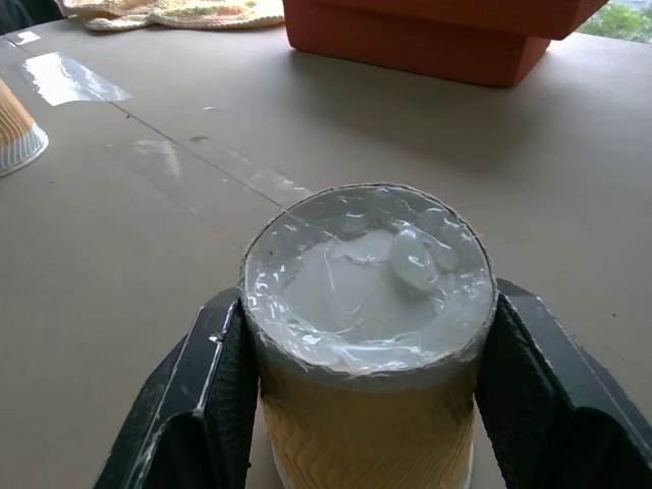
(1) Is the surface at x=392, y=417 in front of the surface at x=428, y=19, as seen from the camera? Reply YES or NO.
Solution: YES.
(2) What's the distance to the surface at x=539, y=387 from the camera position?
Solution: Roughly 6.3 cm.
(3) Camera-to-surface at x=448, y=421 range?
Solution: Roughly 7.9 cm.
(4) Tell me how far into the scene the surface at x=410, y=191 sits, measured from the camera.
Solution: Roughly 9.5 cm.
